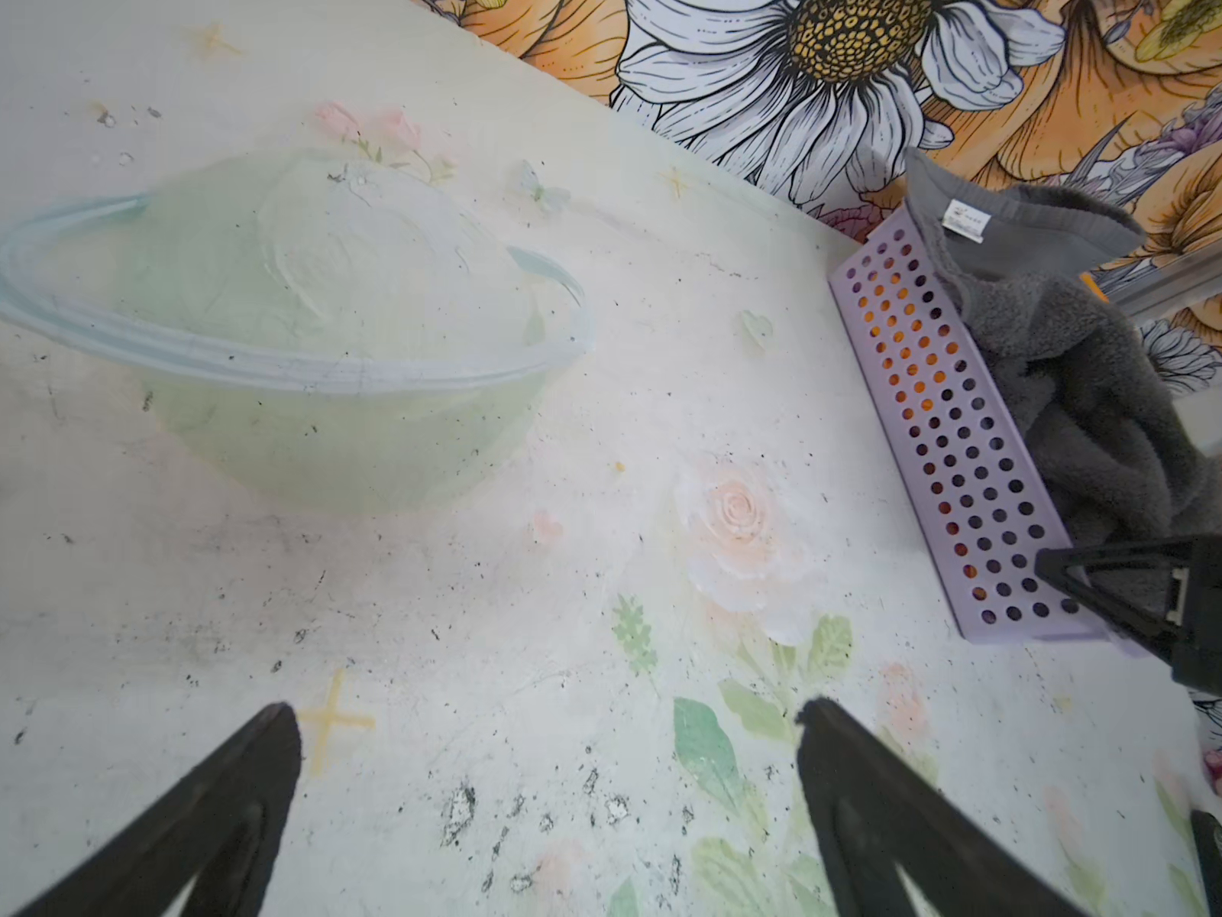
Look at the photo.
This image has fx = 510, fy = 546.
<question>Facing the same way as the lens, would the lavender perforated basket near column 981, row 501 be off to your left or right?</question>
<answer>right</answer>
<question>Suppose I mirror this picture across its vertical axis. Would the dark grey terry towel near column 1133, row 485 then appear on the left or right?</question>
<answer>left</answer>
